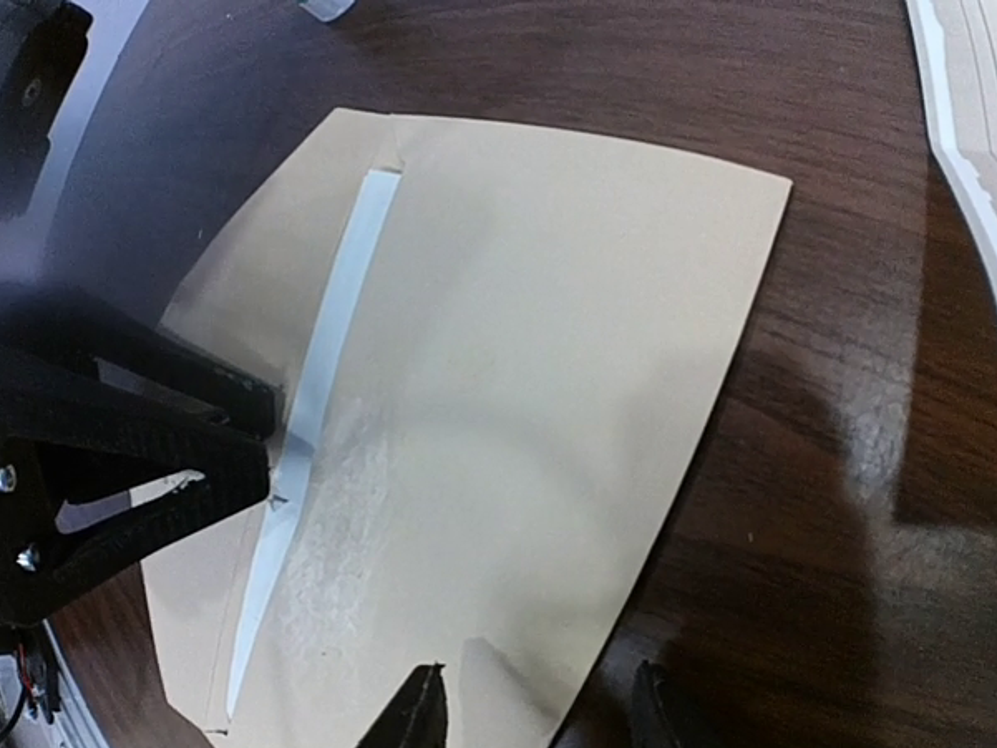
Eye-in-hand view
Operator: How far should the hand move laterally to line up with the envelope at pixel (508, 306)? I need it in cm.
Robot: left 0.6
Operator: how far away is the envelope at pixel (508, 306) from the camera in this shot
I need it in cm.
Robot: 11.7
